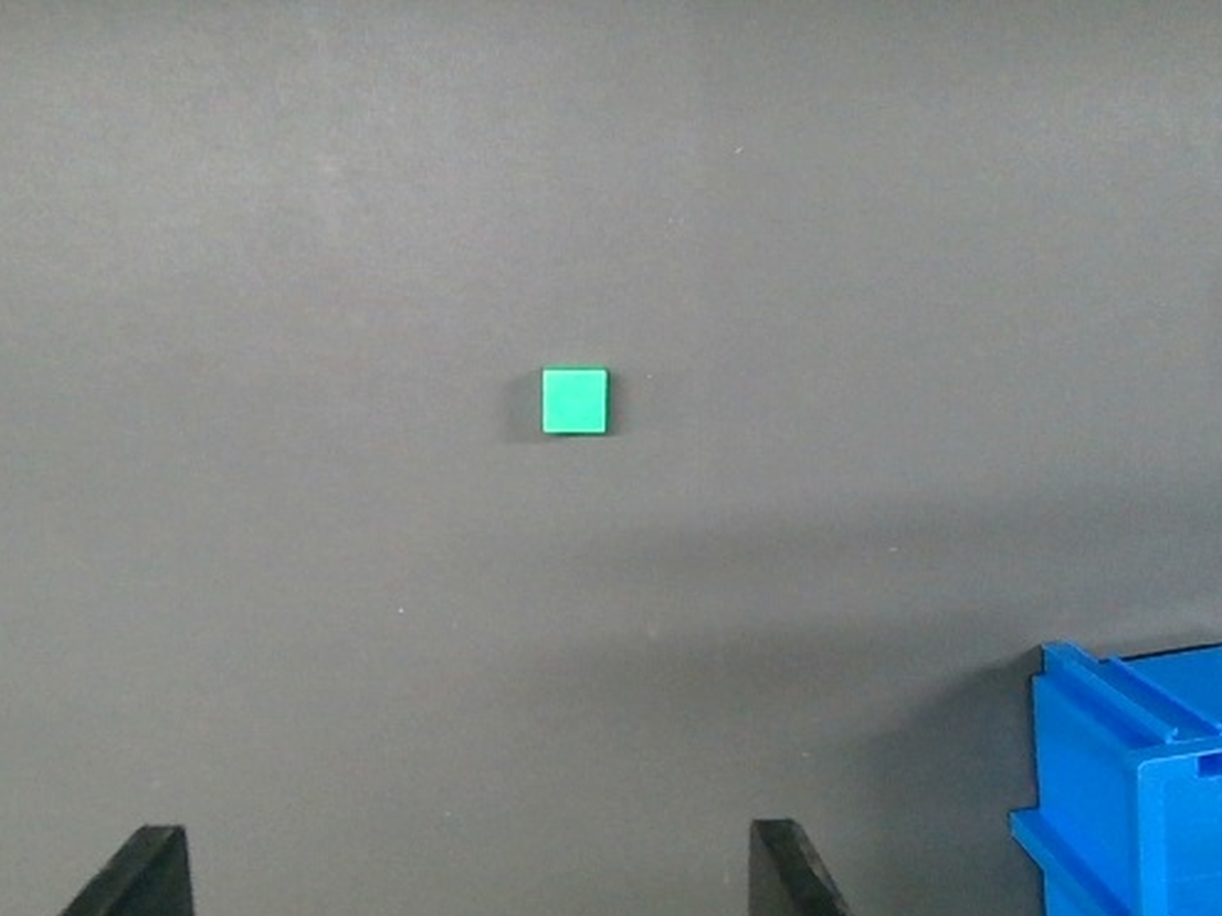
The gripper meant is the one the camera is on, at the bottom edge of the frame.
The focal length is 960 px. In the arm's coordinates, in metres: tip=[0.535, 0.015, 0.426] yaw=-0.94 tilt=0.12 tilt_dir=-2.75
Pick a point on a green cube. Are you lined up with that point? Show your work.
Green cube: at (571, 388)
Going straight down, the gripper lands at: (536, 485)
Offset right in the picture ≈ 0.022 m
Offset up in the picture ≈ 0.059 m
Picture right, in the arm's axes = (cos(yaw), sin(yaw)) = (cos(-0.94), sin(-0.94)) = (0.590, -0.808)
Picture up, in the arm's axes = (-sin(yaw), cos(yaw)) = (0.808, 0.590)
Move = offset right × picture right + offset up × picture up = 0.022 × (0.590, -0.808) + 0.059 × (0.808, 0.590) = (0.061, 0.017) m
Target = tip + move = (0.535, 0.015) + (0.061, 0.017) = (0.596, 0.032) m
Distance to move = √(0.061² + 0.017²) = 0.063 m
Lined up (within 0.02 m)? 0.063 ≥ 0.02, so no
